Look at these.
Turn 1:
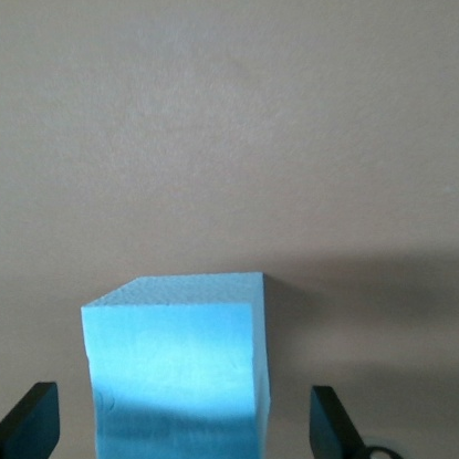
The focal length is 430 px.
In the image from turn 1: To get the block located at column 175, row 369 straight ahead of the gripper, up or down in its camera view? up
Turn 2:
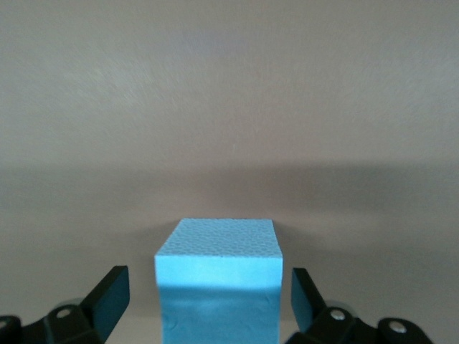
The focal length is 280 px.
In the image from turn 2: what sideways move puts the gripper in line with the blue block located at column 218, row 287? 0.4 cm to the right
